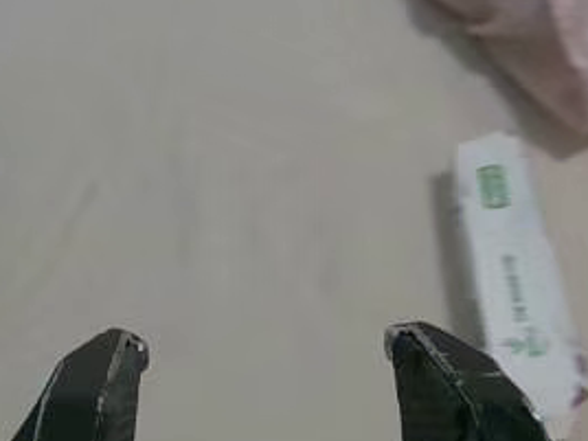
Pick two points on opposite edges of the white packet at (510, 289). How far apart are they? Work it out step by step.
True size: about 4.2 cm
Edge pixels: (470, 300), (559, 276)
Apparent size = sqrt((559 - 470)^2 + (300 - 276)^2) = 92 px
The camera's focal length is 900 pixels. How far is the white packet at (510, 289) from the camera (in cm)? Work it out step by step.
Depth = focal length * true size / apparent size = 900 * 4.2 / 92 = 41.1 cm
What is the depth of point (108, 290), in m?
0.475
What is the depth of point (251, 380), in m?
0.429
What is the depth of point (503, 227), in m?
0.417
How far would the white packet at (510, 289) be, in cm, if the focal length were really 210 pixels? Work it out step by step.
Depth = focal length * true size / apparent size = 210 * 4.2 / 92 = 9.6 cm
